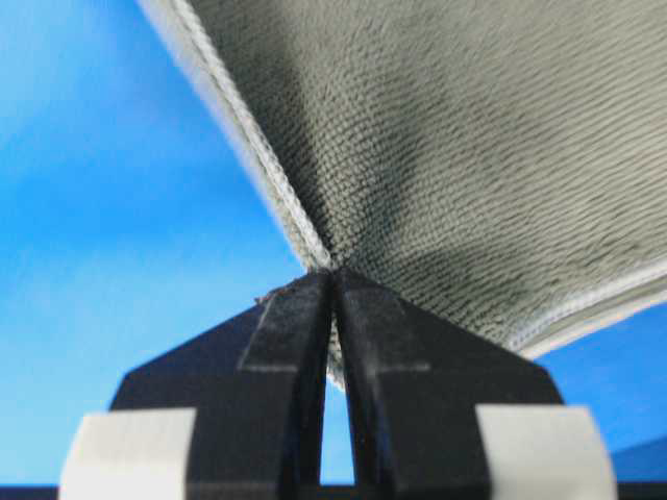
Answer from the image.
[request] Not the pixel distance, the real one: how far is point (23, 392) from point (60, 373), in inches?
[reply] 0.7 in
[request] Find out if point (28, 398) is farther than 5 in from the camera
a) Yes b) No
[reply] a)
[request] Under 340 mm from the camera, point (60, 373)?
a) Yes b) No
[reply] a)
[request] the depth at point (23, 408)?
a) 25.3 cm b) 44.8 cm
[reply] a)
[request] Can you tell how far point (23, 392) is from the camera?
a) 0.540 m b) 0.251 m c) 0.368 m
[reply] b)
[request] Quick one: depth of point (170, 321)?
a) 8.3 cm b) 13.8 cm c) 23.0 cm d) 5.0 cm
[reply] c)
